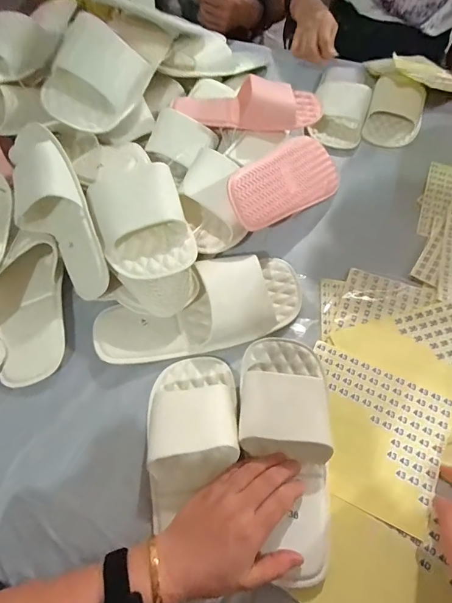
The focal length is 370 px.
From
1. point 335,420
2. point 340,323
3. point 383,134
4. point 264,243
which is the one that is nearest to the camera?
point 335,420

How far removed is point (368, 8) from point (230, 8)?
0.292 m

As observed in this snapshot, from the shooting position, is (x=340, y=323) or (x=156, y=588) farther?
(x=340, y=323)

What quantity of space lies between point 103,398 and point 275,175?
363mm

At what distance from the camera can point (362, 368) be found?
0.452 m

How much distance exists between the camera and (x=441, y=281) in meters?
0.507

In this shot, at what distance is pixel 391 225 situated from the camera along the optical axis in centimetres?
56.6

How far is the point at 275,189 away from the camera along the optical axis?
50.0 cm

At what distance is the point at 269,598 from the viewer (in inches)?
14.02

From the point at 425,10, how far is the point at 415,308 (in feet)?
2.197

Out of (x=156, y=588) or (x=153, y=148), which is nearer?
(x=156, y=588)

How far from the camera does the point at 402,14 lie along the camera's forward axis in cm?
76.4

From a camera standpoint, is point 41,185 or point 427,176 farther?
point 427,176

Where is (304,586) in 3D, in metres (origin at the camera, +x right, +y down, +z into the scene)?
(0.074, 0.267, 0.349)

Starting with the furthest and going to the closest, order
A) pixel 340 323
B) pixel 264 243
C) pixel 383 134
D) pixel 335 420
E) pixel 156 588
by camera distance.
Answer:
pixel 383 134 → pixel 264 243 → pixel 340 323 → pixel 335 420 → pixel 156 588

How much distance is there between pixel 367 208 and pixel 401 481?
385 millimetres

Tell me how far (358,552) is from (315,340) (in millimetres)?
227

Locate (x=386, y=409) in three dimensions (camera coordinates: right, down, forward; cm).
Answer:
(18.5, 12.4, 42.8)

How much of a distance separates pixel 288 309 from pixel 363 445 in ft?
0.595

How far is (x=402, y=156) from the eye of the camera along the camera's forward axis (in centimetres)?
63.1

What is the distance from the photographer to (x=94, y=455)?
1.407 ft

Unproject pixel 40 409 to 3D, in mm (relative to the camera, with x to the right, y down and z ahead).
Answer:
(-223, 130, 448)

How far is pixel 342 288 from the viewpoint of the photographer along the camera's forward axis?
51.1 cm
